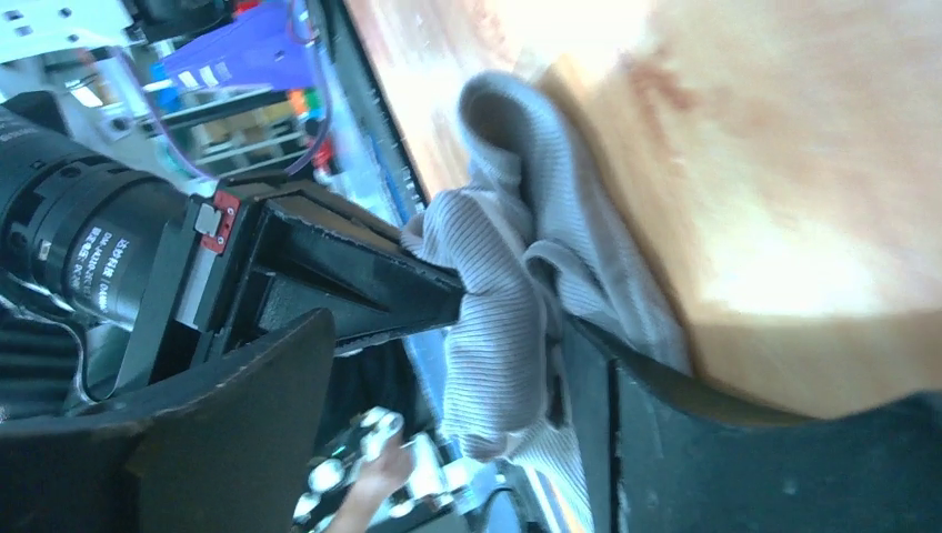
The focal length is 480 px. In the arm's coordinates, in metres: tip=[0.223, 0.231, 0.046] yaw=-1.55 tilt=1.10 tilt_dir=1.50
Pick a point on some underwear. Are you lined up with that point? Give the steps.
Underwear: at (499, 322)
Where the gripper would land if lowered vertically: (470, 311)
Gap right in the picture ~ 0.010 m
Gap up in the picture ~ 0.003 m
Picture right, in the arm's axes = (cos(yaw), sin(yaw)) = (cos(-1.55), sin(-1.55)) = (0.021, -1.000)
Picture up, in the arm's axes = (-sin(yaw), cos(yaw)) = (1.000, 0.021)
Move = gap right * picture right + gap up * picture up = 0.010 * (0.021, -1.000) + 0.003 * (1.000, 0.021) = (0.003, -0.010) m
Goal = tip + move = (0.223, 0.231) + (0.003, -0.010) = (0.226, 0.221) m
Length of the move = sqrt(0.003**2 + (-0.010)**2) = 0.010 m
Lined up (within 0.02 m)? 0.010 < 0.02, so yes
